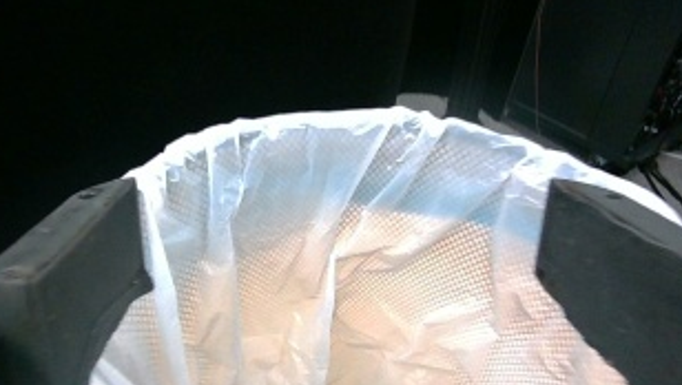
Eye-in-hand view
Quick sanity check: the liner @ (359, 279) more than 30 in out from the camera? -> No
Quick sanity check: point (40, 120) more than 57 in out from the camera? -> No
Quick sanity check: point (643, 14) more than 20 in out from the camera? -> Yes
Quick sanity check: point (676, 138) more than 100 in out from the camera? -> No
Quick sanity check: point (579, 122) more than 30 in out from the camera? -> Yes
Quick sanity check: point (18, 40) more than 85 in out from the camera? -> No
